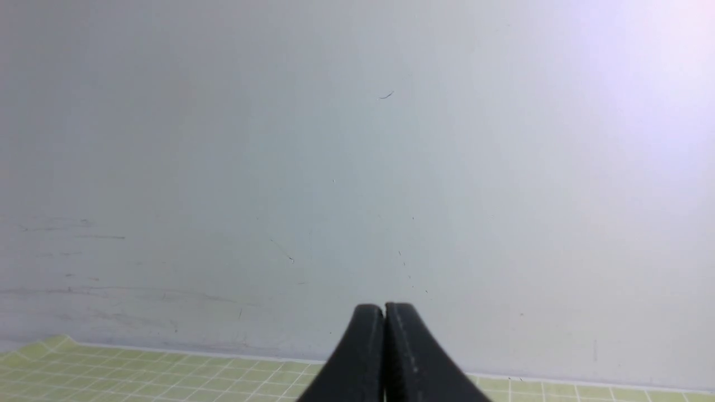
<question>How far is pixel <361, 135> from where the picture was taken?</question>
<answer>0.829 m.</answer>
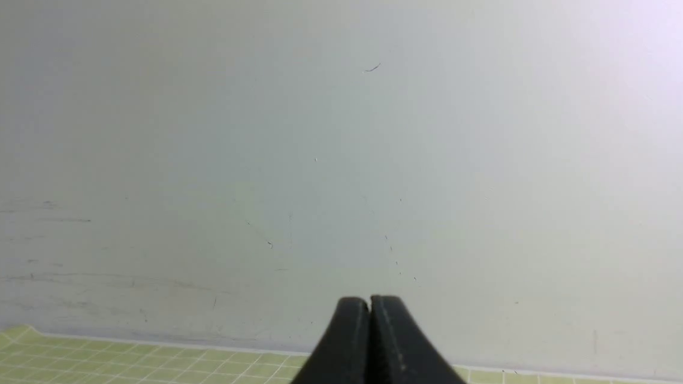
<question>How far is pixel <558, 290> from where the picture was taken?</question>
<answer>0.777 m.</answer>
